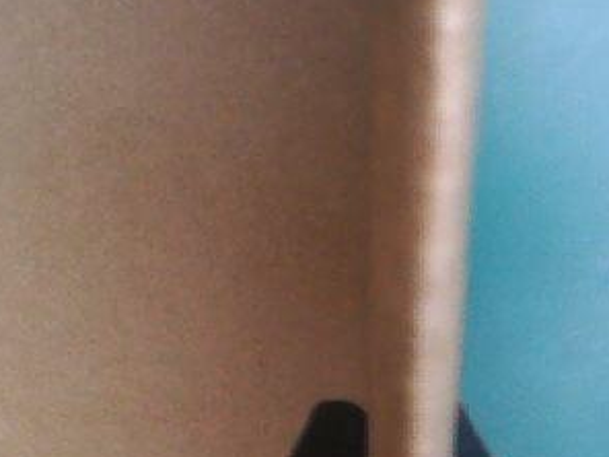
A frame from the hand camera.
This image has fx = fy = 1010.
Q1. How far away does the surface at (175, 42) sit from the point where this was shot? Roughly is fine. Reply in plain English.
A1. That's 168 mm.

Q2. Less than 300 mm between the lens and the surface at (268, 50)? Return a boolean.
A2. true

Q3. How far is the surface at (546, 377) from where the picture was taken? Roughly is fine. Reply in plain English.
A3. Roughly 192 mm from the viewpoint.

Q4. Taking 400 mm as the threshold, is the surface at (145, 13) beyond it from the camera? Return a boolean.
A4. false

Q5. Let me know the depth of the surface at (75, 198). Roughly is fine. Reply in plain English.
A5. The camera is 178 mm from the surface at (75, 198).

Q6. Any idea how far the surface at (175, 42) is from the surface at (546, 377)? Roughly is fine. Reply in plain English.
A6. About 92 mm.

